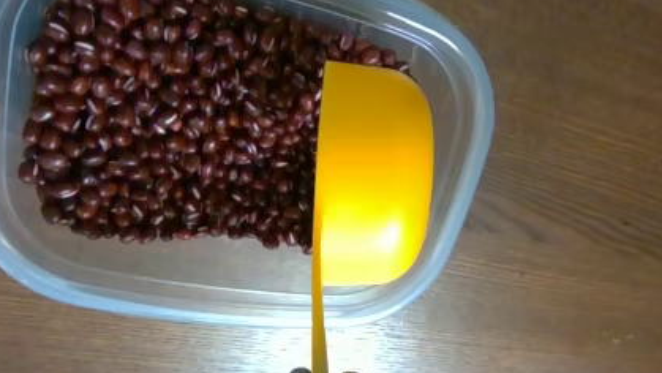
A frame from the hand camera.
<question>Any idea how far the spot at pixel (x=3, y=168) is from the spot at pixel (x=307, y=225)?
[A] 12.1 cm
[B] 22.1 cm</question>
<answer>[A]</answer>
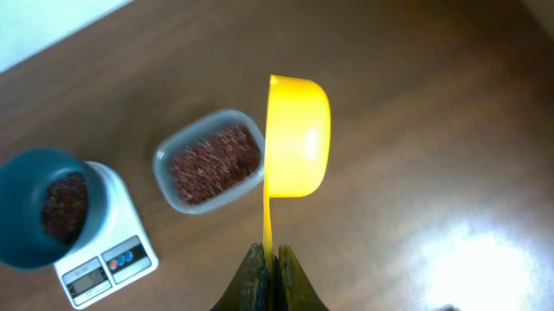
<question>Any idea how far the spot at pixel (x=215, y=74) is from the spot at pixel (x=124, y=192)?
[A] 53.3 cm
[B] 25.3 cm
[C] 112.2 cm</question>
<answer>[B]</answer>
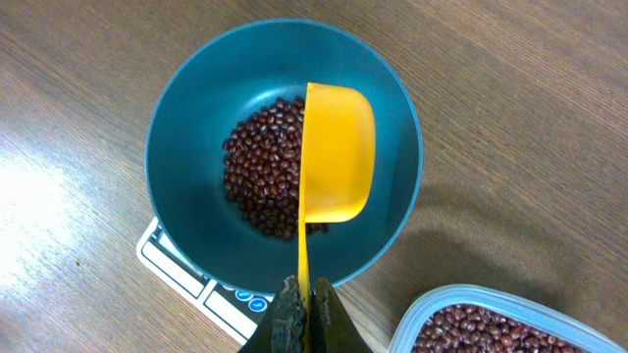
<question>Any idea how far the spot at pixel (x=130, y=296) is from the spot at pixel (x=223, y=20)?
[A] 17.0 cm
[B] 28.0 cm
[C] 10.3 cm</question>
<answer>[B]</answer>
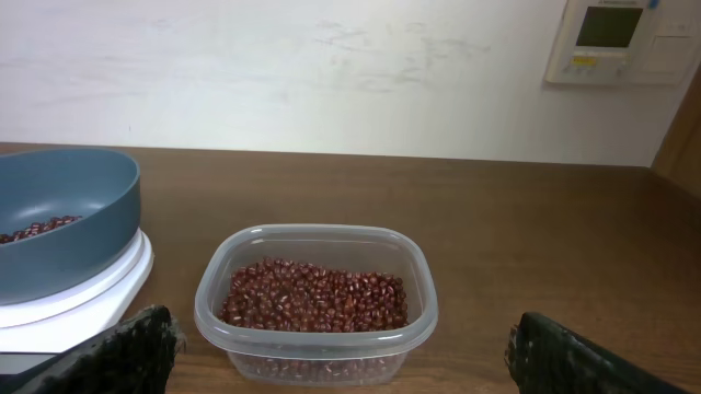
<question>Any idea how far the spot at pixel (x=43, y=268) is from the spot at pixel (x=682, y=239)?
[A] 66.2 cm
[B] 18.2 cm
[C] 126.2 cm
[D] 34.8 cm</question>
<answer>[A]</answer>
